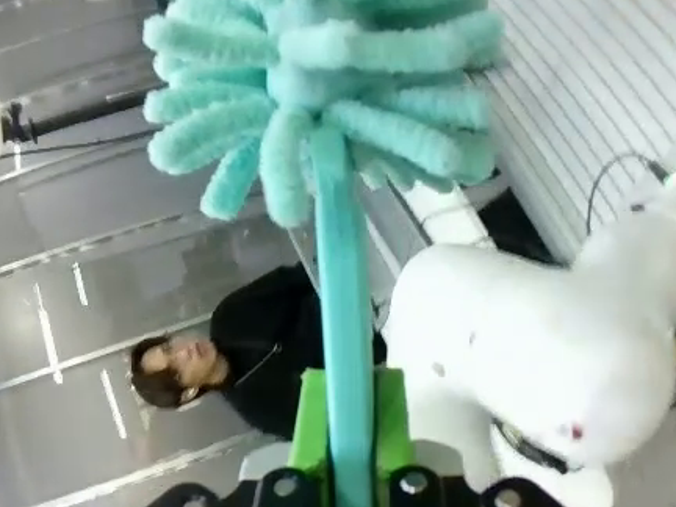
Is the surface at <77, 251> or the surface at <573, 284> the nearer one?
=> surface at <573, 284>
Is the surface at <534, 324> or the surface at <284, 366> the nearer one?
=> surface at <534, 324>
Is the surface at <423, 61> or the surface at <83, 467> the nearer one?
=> surface at <423, 61>
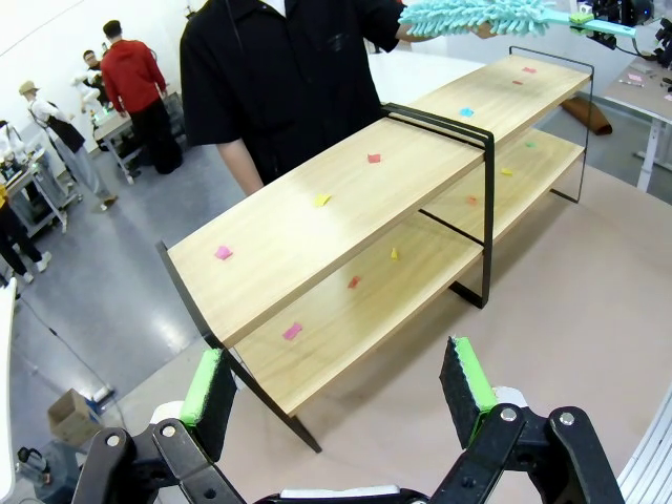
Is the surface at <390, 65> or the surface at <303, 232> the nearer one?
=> surface at <303, 232>
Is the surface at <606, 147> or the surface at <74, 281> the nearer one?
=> surface at <606, 147>
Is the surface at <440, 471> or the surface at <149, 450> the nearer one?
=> surface at <149, 450>
